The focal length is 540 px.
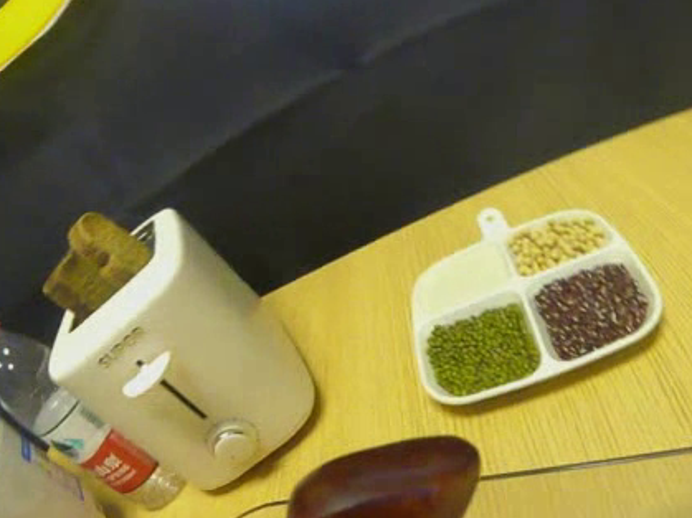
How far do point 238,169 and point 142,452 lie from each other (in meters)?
0.356

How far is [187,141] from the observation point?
1.822ft

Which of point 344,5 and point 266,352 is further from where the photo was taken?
point 344,5

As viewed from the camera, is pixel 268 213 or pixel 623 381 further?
pixel 268 213

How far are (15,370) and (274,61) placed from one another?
41.2 centimetres

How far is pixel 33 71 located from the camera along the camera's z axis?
50.1 centimetres

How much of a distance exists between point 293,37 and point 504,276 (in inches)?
13.90

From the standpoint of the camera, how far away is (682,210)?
1.166ft

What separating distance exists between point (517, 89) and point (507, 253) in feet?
0.835

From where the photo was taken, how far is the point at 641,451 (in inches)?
8.52

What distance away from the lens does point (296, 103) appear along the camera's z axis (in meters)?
0.543

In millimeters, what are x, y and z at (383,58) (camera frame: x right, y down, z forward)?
(38, -242, 524)

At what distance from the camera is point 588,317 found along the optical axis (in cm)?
29.8

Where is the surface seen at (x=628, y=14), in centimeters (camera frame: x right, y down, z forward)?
(30.6, -33.3, 47.9)

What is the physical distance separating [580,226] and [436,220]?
17.6cm

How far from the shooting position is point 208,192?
1.910ft

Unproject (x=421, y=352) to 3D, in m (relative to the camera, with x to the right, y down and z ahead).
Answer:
(0.050, 0.068, 0.340)

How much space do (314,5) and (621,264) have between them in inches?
16.15

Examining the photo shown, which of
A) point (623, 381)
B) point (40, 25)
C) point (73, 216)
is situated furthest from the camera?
point (73, 216)

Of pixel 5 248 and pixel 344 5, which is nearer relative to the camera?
pixel 344 5

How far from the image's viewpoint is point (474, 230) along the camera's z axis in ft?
1.563

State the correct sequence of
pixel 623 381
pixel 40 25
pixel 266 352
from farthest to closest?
pixel 40 25, pixel 266 352, pixel 623 381

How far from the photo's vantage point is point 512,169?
1.881 feet
